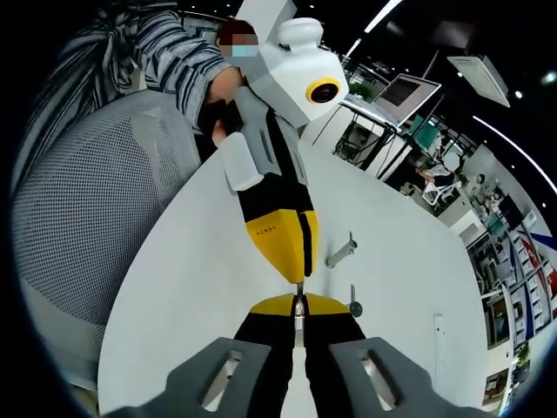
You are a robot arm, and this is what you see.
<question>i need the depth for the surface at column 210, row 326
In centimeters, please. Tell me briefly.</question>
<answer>That's 16.1 cm.</answer>
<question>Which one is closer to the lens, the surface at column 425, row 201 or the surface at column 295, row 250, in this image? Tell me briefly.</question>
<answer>The surface at column 295, row 250.</answer>
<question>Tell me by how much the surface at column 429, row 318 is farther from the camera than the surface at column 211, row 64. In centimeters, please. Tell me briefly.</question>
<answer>Estimated 16.8 cm.</answer>
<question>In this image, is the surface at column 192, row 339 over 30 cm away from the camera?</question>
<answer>Nope.</answer>
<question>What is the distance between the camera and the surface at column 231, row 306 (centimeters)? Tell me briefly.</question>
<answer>Close to 18.7 cm.</answer>
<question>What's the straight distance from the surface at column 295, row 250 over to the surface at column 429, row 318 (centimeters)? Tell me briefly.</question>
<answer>Roughly 41.4 cm.</answer>
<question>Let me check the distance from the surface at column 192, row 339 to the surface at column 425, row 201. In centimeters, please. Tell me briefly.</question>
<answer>Somewhere around 273.9 cm.</answer>
